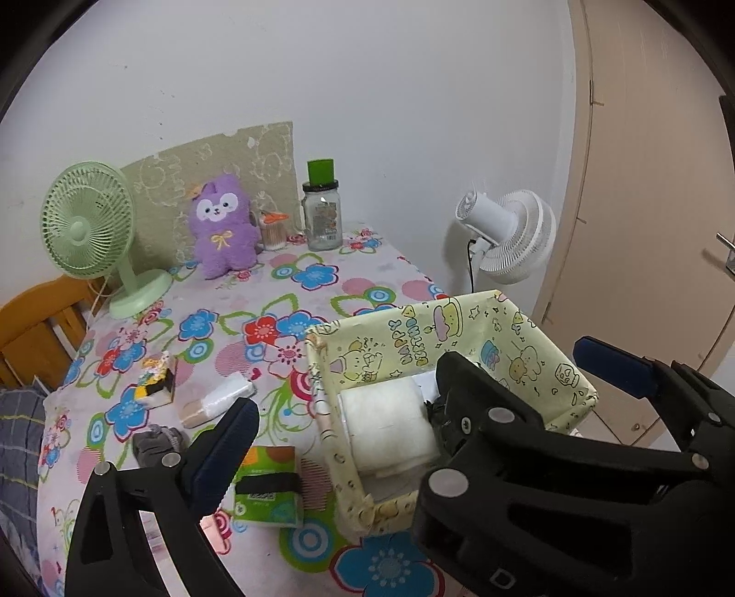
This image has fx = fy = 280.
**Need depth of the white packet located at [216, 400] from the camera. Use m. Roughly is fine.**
Close to 0.26 m.

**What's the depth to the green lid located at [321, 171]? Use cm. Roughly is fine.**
Looks like 48 cm.

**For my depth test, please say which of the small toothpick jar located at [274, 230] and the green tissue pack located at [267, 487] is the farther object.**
The small toothpick jar is farther.

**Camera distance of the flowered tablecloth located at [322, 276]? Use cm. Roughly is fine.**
I'd estimate 48 cm.

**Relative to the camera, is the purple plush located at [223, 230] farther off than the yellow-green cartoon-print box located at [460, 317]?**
yes

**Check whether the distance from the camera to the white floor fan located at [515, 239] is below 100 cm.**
yes

